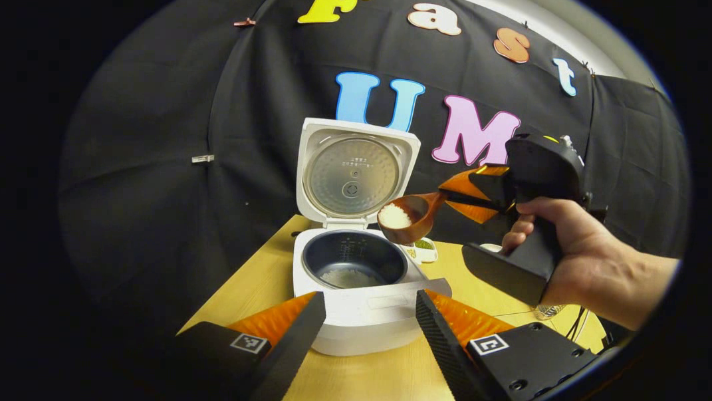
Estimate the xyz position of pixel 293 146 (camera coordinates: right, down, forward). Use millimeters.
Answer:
(-244, -235, 774)

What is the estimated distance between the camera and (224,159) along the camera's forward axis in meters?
0.766

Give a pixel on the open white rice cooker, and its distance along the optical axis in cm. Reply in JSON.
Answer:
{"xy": [358, 272], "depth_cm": 50.8}

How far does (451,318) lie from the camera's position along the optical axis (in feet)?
0.305

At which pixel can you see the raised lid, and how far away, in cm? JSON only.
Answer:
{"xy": [354, 173], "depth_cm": 44.1}

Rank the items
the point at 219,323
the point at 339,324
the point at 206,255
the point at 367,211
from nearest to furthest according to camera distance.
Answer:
the point at 339,324 < the point at 219,323 < the point at 367,211 < the point at 206,255

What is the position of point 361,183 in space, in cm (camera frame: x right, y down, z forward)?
(1.1, -4.1, 45.9)

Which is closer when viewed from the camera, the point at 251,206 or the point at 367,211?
the point at 367,211

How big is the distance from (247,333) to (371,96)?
0.801m

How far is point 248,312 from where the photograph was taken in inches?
13.36

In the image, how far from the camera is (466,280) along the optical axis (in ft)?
1.757

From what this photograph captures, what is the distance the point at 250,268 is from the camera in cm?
48.8

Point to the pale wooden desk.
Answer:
(375, 387)

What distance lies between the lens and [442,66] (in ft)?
2.016

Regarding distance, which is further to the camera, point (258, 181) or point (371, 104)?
point (258, 181)

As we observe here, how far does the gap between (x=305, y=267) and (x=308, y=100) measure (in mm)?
668

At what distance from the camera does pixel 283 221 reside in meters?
0.896

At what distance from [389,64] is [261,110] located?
0.532 meters

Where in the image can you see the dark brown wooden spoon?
[407,217]

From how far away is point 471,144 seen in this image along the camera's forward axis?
2.352ft

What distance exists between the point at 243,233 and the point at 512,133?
1.291 metres
